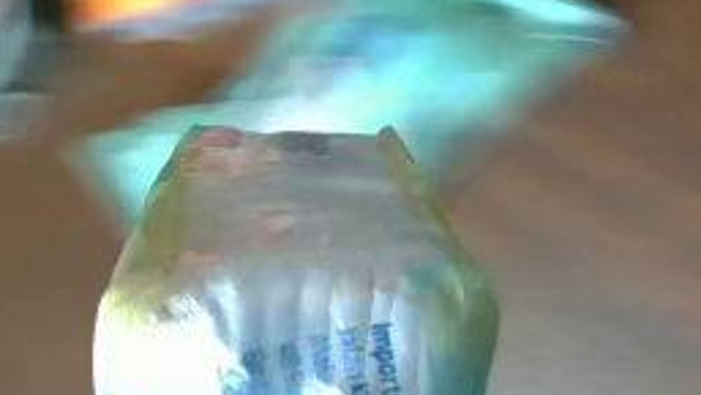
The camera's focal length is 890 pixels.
the spot at pixel [72, 88] z distance from camera ... 30.4 cm.
the spot at pixel [669, 107] vs the spot at pixel [375, 350] nearer camera ... The spot at pixel [375, 350].
the spot at pixel [489, 241] range from camera ... 22.5 cm.
the spot at pixel [301, 385] range from camera ... 6.5 cm.
distance the spot at pixel [290, 93] to the spot at pixel [375, 350] ... 15.0 cm.
the spot at pixel [290, 93] depth estimate ... 21.0 cm.
range to the spot at pixel [552, 284] ... 21.7 cm.
